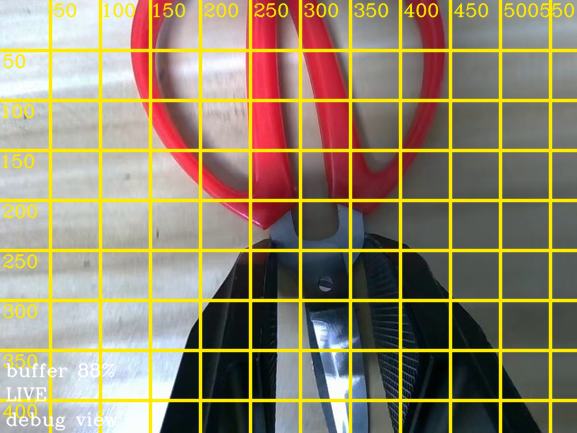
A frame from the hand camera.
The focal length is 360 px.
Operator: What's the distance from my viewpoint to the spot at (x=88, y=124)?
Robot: 112 millimeters
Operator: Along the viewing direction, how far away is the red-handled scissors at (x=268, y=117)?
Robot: 102 millimeters
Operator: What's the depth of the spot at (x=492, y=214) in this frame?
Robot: 102 millimeters
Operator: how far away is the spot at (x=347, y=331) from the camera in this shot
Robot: 100 millimeters
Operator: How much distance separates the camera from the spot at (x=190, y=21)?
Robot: 110 millimeters
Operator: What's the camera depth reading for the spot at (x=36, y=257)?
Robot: 109 millimeters
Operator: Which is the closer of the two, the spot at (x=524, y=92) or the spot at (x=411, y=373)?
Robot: the spot at (x=411, y=373)
